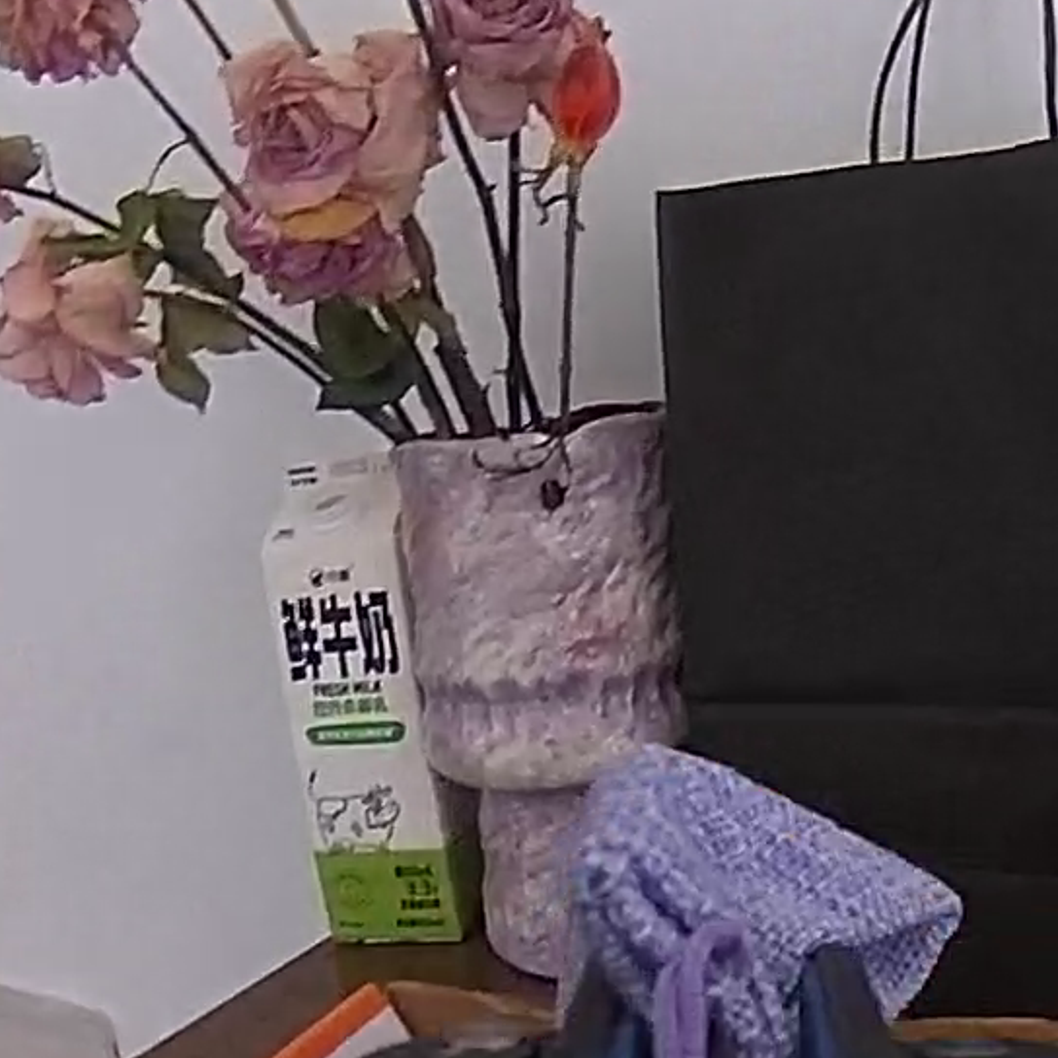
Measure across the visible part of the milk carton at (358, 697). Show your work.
Real span: about 23.2 cm
Opposite edges: (311, 463), (408, 940)
Span in pixels = sqrt((408 - 311)^2 + (940 - 463)^2) = 487 px
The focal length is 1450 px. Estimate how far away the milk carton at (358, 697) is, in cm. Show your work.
Depth = focal length * real span / span in pixels = 1450 * 23.2 / 487 = 69.1 cm
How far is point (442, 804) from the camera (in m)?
0.661
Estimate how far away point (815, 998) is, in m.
0.116
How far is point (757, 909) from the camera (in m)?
0.130
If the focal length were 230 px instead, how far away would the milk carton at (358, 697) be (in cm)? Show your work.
Depth = focal length * real span / span in pixels = 230 * 23.2 / 487 = 11.0 cm
